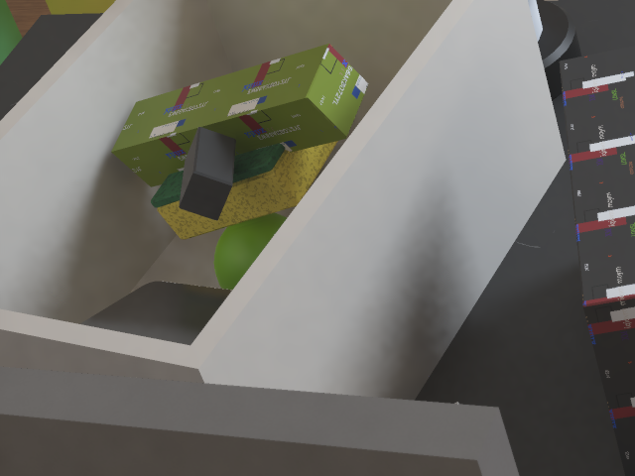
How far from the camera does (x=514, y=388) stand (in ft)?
3.403

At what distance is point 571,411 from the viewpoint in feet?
3.314

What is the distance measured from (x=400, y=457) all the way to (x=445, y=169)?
572 mm

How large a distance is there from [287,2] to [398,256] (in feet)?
0.861

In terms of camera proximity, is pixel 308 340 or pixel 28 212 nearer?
pixel 308 340

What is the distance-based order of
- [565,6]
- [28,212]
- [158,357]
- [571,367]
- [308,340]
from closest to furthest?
[158,357]
[308,340]
[571,367]
[28,212]
[565,6]

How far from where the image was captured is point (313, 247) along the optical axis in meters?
0.937

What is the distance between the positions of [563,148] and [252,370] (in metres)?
0.369

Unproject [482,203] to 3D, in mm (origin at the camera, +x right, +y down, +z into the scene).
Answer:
(103, -21, 1097)

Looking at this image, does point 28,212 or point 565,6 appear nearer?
point 28,212

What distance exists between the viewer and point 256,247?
111.0 centimetres

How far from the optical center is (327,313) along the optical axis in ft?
3.144

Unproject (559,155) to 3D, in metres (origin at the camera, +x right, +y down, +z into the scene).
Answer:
(0.162, -0.056, 1.182)

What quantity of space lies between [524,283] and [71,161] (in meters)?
0.301

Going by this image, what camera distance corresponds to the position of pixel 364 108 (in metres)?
1.235

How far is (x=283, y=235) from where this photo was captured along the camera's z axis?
0.927 meters

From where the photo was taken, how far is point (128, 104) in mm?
1182
